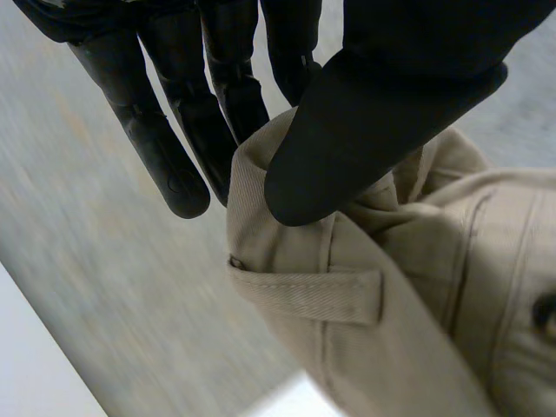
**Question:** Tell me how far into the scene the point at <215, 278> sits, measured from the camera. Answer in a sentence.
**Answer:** The estimated depth of the point at <215, 278> from the camera is 603 mm.

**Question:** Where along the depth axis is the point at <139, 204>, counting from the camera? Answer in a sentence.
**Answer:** The image puts the point at <139, 204> at a depth of 592 mm.

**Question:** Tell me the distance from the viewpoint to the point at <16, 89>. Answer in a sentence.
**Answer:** The z-distance from the camera to the point at <16, 89> is 576 mm.

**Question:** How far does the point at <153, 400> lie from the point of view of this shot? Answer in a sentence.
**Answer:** The point at <153, 400> sits 584 mm from the camera.

